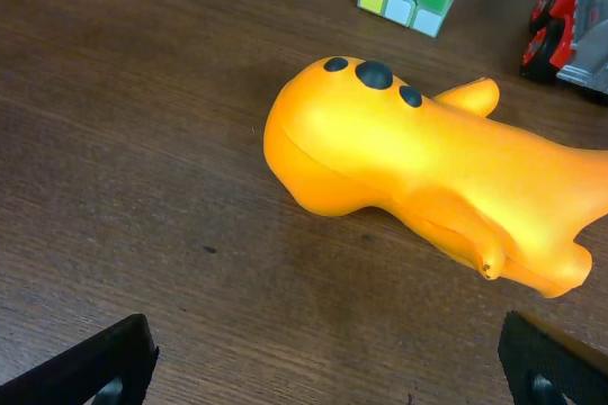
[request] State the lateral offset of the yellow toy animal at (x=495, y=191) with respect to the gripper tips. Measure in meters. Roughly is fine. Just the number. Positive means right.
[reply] 0.06
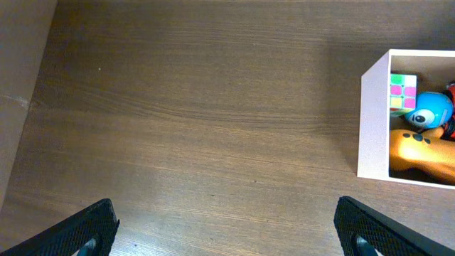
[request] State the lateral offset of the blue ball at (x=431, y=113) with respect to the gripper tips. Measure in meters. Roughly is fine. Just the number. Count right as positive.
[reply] 0.31
